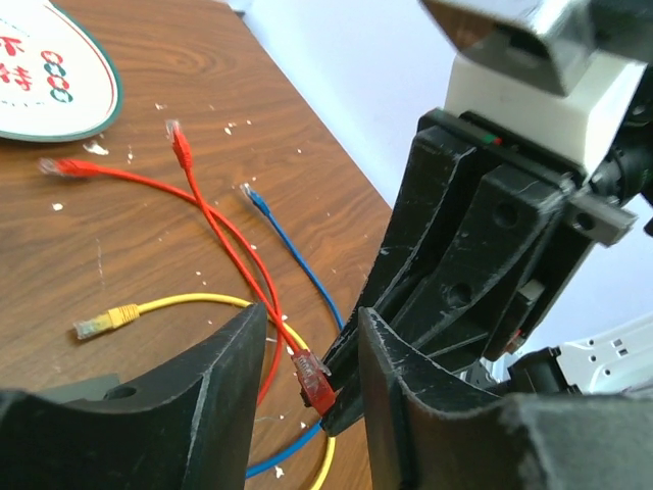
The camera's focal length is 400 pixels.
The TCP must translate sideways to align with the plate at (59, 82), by 23.8 centimeters left.
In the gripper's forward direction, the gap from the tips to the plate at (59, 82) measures 27.1 centimeters.
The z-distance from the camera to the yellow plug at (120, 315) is 28.1 centimeters.
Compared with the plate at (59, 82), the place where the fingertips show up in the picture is lower.
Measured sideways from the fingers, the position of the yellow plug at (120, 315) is 14.2 centimeters left.
